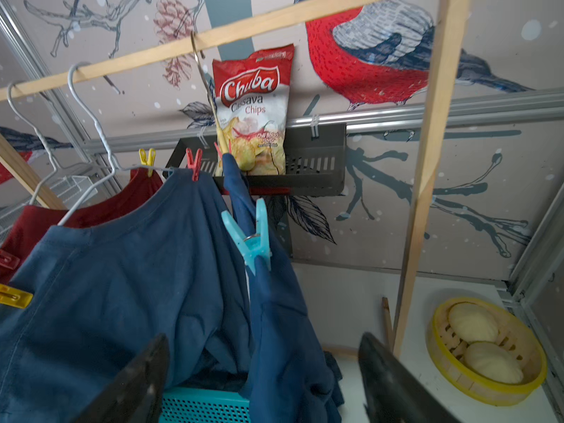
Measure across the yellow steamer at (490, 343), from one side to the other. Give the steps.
Physical size: about 17.4 cm
Opposite edges: (456, 386), (513, 315)
Apparent size = sqrt((513 - 456)^2 + (386 - 315)^2) = 91 px
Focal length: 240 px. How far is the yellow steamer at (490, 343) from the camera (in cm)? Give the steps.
Distance from the camera = focal length * physical size / apparent size = 240 * 17.4 / 91 = 45.9 cm
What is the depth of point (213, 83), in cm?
56.6
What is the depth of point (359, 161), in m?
0.58
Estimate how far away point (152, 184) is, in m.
0.50
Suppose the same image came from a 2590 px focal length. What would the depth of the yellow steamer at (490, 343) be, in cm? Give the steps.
Distance from the camera = focal length * physical size / apparent size = 2590 * 17.4 / 91 = 495.2 cm
